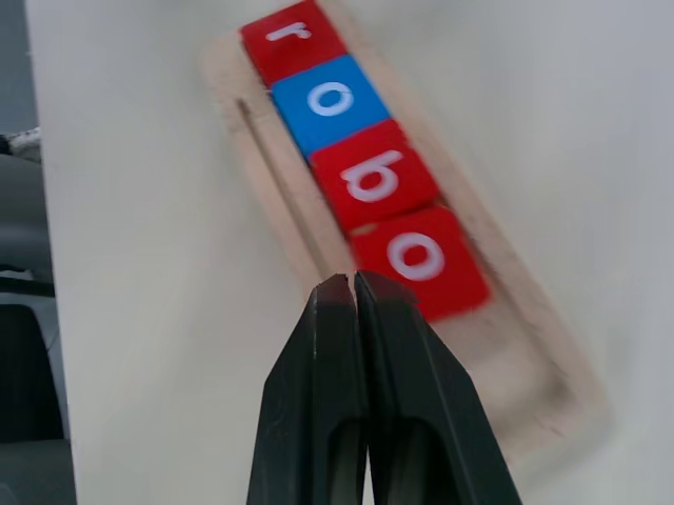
<question>How far does the blue tile lie from the point of view of this shot?</question>
<answer>About 14cm.</answer>
<question>How wide must the gripper open to fit around the blue tile?</question>
<answer>About 3cm.</answer>
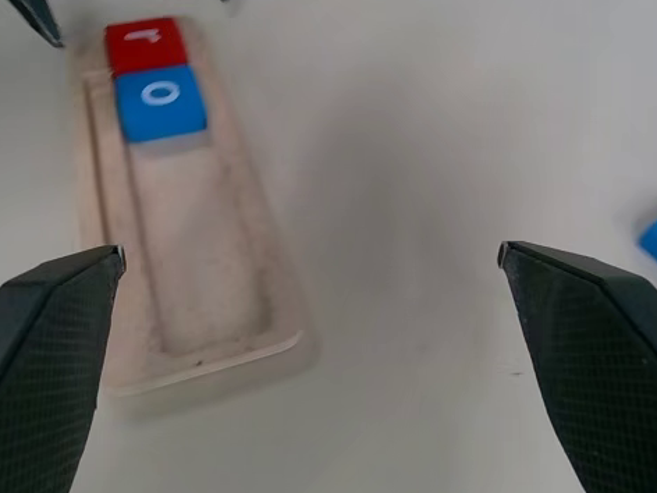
<question>How far does the blue tile located at (159, 100) lie from the point of view of this shot?</question>
<answer>About 21cm.</answer>
